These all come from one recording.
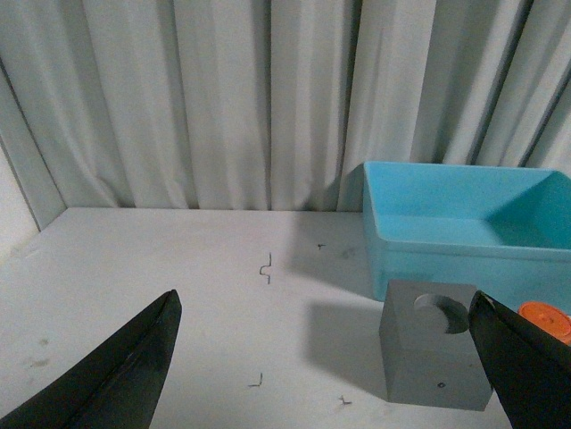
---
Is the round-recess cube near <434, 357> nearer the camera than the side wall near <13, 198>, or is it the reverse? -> round-recess cube
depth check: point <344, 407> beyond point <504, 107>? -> no
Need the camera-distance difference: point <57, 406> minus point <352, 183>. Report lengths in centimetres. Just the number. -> -56.2
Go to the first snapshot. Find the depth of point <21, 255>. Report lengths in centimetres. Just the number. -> 55.7
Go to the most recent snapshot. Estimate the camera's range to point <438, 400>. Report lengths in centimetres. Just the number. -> 33.9
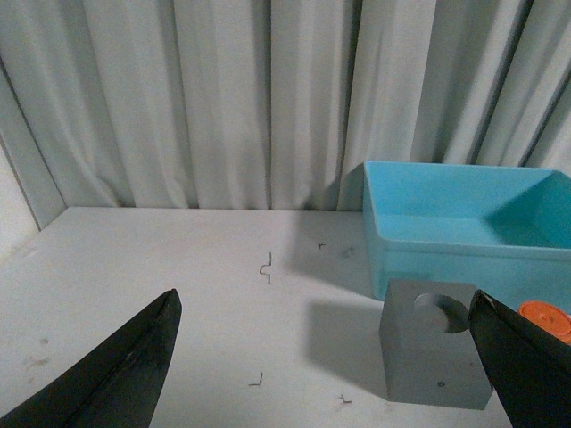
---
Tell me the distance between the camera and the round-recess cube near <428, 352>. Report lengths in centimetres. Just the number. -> 30.3
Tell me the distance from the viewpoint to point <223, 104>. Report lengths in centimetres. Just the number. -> 55.0
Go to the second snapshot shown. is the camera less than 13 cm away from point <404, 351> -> no
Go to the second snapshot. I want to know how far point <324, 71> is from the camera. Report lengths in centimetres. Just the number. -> 52.1
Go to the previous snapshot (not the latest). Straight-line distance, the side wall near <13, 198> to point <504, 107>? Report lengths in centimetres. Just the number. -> 78.4
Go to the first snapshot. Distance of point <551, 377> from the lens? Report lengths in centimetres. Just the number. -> 7.3
